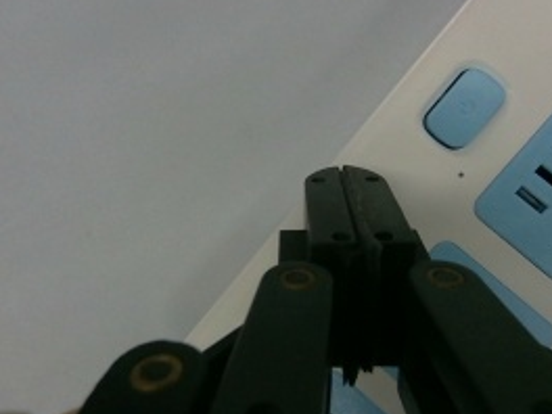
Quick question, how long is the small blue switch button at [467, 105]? 1.8 centimeters
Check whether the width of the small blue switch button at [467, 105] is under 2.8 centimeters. yes
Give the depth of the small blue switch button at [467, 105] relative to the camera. 10.2 centimeters
